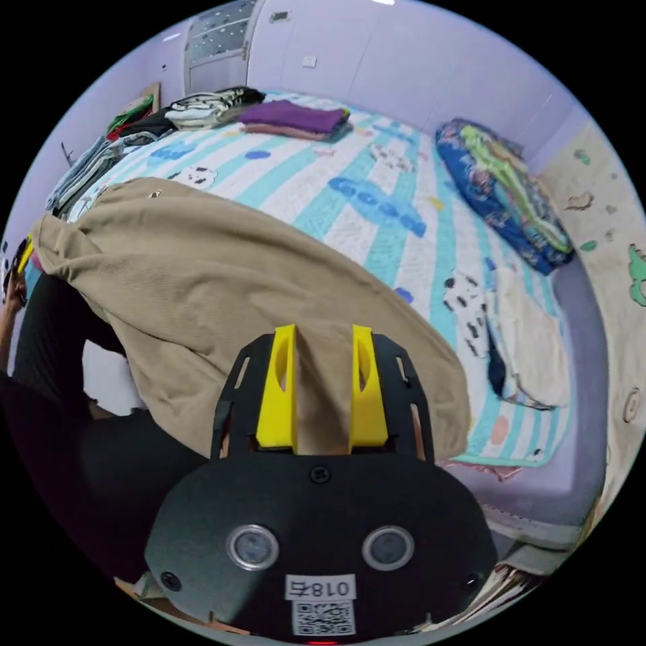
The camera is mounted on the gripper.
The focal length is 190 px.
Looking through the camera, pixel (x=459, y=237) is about 39.3cm away.
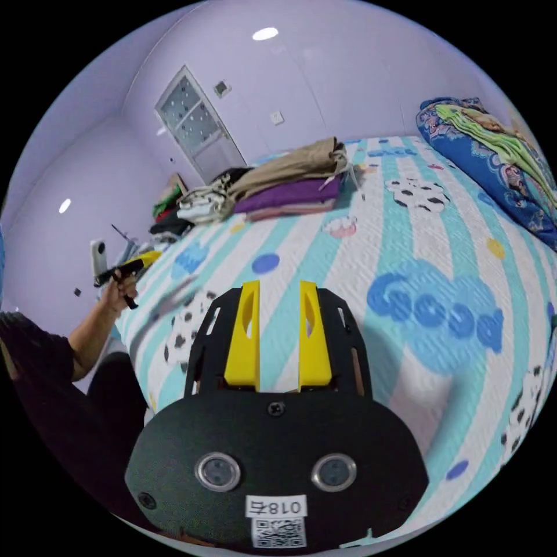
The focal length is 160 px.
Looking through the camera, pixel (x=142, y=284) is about 64.5cm away.
